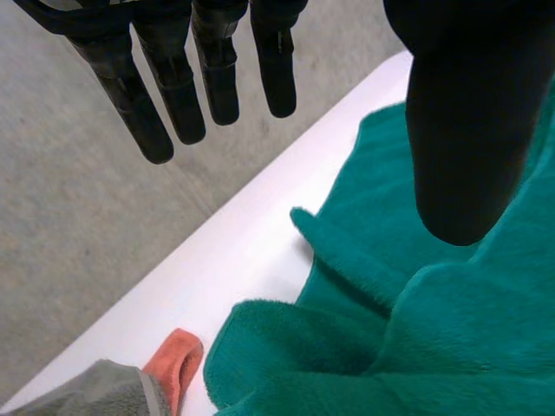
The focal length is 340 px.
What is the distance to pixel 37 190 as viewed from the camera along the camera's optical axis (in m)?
0.535

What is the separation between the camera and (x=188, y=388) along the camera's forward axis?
31.5 cm

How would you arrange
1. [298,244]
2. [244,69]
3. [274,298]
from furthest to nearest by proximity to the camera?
[244,69], [298,244], [274,298]

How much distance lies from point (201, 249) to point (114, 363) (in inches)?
8.34

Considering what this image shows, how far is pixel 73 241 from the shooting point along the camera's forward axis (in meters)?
0.567

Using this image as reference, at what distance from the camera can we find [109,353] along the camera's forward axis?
467 mm

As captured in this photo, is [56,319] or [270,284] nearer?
[270,284]

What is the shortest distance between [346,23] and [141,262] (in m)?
0.729

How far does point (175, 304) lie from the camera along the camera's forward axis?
1.535 ft

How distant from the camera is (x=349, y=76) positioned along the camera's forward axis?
856 mm

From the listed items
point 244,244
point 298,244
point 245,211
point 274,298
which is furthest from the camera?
point 245,211

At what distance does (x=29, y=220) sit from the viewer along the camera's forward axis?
533mm

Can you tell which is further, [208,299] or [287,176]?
[287,176]

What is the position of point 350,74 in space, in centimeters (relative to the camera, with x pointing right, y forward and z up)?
(18.3, 85.7, 34.6)

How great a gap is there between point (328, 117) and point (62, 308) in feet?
2.124

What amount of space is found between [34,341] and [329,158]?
0.571 meters

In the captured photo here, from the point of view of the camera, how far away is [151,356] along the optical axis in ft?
1.303

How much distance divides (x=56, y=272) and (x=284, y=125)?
523 millimetres

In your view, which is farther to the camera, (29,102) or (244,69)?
(244,69)

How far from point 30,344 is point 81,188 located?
26.6 cm

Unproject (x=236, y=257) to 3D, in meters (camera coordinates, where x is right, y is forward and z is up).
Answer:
(-0.059, 0.475, -0.065)

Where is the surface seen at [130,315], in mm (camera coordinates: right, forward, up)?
(-232, 531, -163)

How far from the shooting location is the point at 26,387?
538mm
